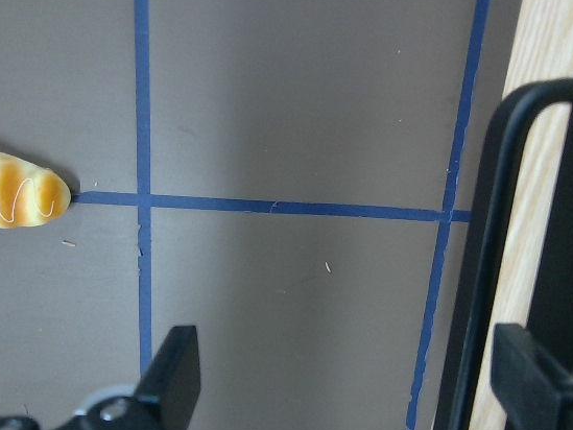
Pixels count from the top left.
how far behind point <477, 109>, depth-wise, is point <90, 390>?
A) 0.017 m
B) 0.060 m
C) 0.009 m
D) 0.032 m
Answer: B) 0.060 m
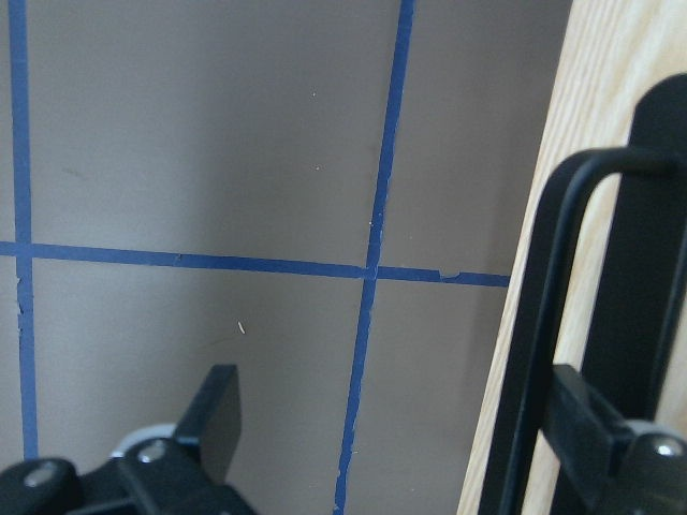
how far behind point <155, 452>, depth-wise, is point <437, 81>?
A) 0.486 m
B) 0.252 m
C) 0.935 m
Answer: B) 0.252 m
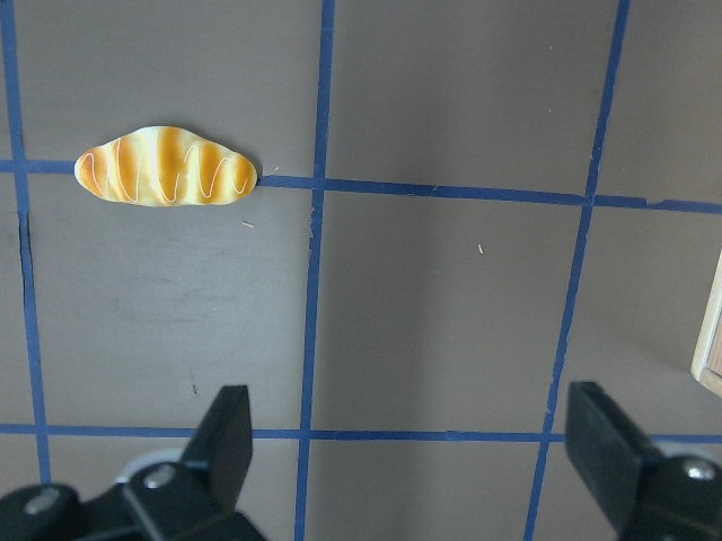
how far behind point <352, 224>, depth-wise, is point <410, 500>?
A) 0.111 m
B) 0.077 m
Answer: B) 0.077 m
